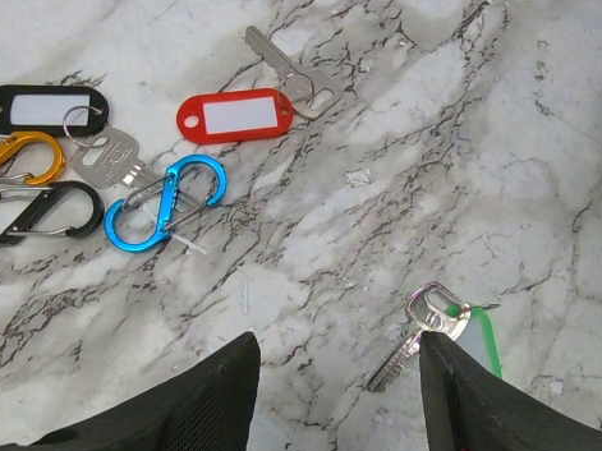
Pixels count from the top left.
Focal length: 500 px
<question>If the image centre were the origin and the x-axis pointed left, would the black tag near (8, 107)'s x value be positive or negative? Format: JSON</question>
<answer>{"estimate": "positive"}</answer>
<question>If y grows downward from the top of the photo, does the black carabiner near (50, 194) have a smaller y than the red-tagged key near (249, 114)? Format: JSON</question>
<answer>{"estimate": "no"}</answer>
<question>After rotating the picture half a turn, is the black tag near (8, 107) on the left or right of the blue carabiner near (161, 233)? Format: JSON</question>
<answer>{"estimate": "right"}</answer>
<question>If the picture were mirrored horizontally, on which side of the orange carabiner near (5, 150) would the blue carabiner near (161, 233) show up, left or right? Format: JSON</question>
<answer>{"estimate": "left"}</answer>
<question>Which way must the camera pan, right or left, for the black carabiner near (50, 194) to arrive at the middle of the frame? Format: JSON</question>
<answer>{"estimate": "left"}</answer>
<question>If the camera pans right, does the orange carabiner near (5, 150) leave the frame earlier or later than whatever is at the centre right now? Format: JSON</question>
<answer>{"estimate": "earlier"}</answer>
